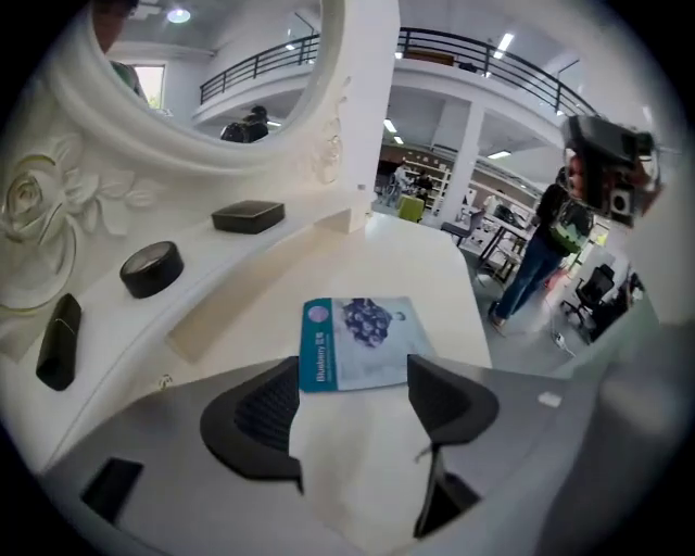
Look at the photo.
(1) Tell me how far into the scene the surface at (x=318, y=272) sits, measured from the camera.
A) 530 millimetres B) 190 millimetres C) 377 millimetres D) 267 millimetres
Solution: D
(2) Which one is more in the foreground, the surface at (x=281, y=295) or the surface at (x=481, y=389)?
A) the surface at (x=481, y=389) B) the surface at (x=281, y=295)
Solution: A
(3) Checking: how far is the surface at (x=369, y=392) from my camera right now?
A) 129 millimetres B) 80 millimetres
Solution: A
